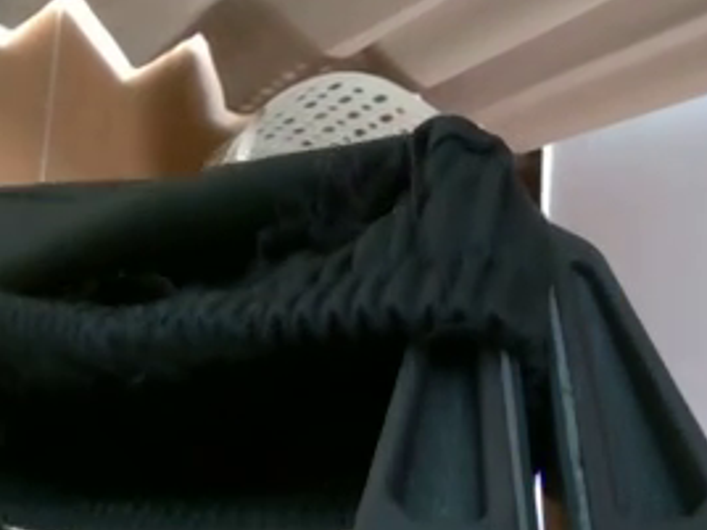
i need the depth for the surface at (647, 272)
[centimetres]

Approximately 138.9 cm.

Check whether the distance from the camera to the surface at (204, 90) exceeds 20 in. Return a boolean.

True

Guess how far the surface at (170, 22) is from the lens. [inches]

Approximately 43.6 in.

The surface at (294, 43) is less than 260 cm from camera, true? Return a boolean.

True

